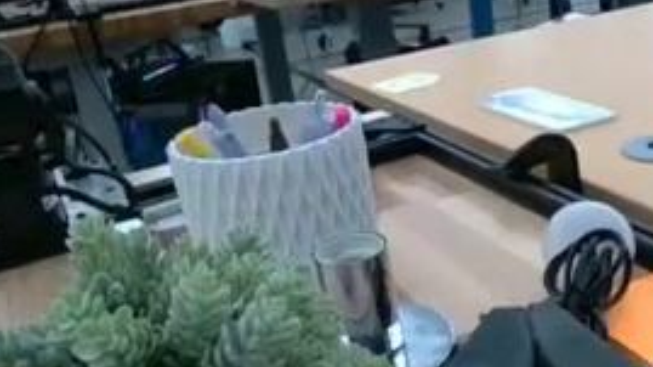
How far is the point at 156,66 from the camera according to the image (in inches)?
103.68

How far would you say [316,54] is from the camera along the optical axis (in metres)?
3.819

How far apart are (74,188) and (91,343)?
49.8cm

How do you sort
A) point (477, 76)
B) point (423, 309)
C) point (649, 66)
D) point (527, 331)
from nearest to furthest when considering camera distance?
point (527, 331) < point (423, 309) < point (649, 66) < point (477, 76)

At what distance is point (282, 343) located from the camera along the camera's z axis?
261 millimetres

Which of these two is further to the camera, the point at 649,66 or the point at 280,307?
the point at 649,66

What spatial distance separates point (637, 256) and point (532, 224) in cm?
9.6

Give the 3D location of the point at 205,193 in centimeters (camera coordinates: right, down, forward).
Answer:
(-7.4, 0.7, 51.5)

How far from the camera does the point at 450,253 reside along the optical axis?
0.571m

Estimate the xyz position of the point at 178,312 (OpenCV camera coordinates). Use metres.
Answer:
(-0.048, 0.043, 0.272)

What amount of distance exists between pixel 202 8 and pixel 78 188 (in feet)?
5.016

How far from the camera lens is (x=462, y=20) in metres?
3.856

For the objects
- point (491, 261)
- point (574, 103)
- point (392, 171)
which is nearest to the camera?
point (491, 261)

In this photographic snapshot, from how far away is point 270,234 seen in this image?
50.7 cm

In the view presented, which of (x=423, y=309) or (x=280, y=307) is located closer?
(x=280, y=307)

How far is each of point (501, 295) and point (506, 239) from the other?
0.087 metres

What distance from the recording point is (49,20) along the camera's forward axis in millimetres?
2100

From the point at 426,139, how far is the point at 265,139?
252 millimetres

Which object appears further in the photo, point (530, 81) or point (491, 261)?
point (530, 81)

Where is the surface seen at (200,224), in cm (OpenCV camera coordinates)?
(-7.9, 2.7, 52.6)

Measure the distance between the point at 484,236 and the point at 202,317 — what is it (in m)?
0.357

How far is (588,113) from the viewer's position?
841 millimetres

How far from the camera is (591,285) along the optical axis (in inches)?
17.30
